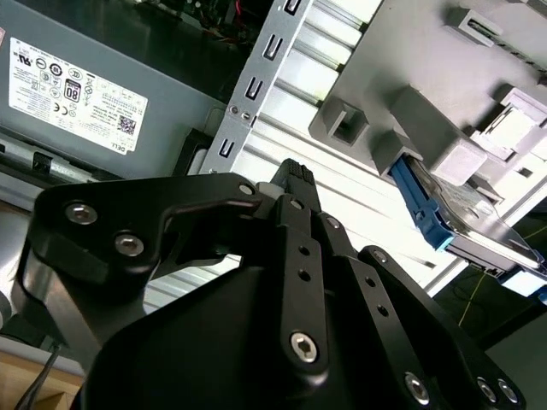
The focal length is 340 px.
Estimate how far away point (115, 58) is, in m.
0.185
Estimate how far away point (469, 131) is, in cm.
34.0
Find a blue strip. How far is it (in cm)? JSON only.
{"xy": [422, 207], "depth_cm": 26.5}
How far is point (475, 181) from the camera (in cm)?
34.9
